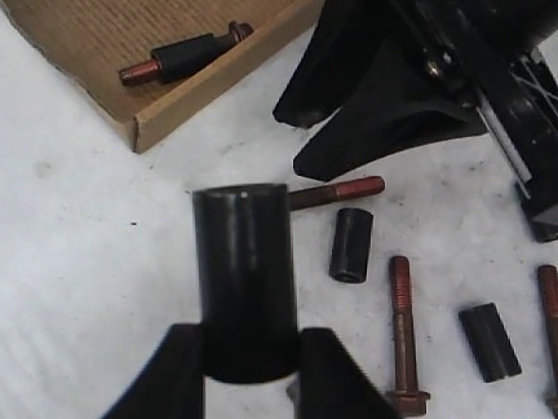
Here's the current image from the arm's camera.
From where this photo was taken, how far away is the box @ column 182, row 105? About 30.1 cm
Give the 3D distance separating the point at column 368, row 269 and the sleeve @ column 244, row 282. About 21.5 cm
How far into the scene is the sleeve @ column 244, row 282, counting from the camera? About 11.0 cm
